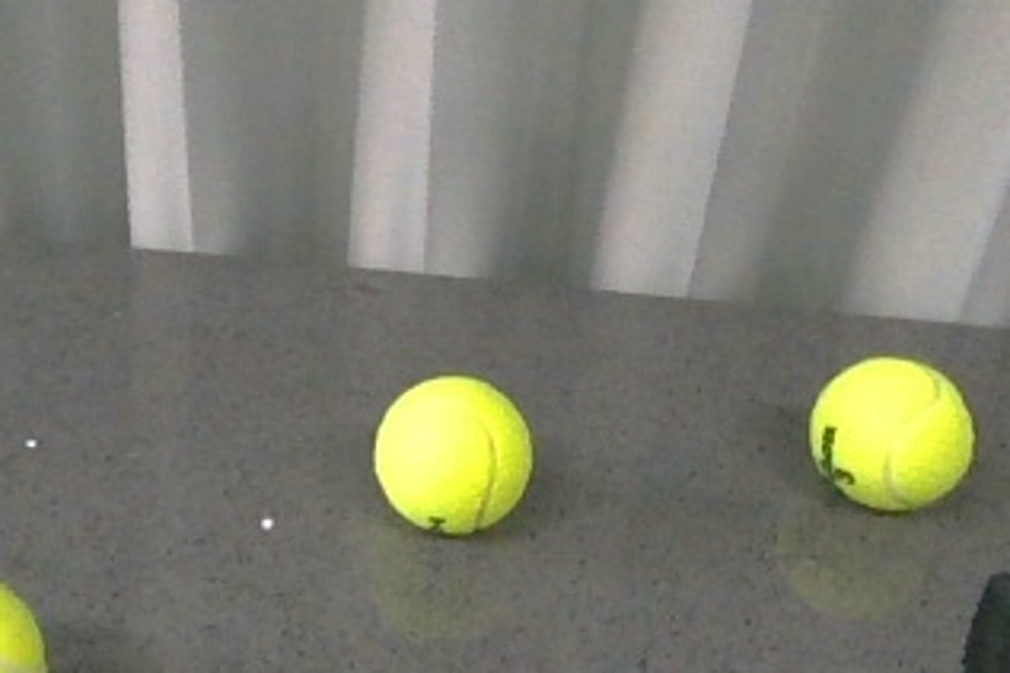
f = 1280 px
Width of the ball at (454, 454) please. In mm, please. Leave out the unit.

66

Where along the depth axis is the ball at (454, 454), counting from the camera, in mm? Leave out the unit.

525

